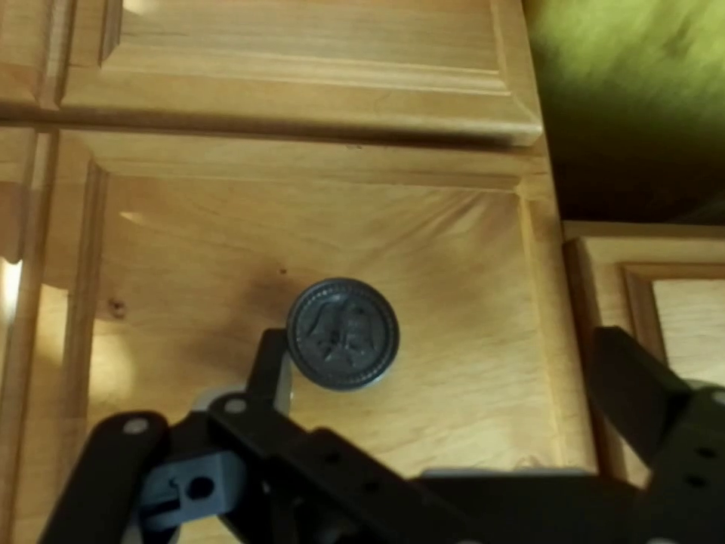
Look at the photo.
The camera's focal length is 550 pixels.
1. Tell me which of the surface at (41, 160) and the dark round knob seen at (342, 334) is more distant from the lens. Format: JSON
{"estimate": "surface at (41, 160)"}
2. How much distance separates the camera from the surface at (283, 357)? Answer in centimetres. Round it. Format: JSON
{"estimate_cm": 14}
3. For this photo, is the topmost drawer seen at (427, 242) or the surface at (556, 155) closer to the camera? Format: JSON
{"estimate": "topmost drawer seen at (427, 242)"}
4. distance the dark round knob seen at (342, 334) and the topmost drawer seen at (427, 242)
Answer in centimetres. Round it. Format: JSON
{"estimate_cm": 5}
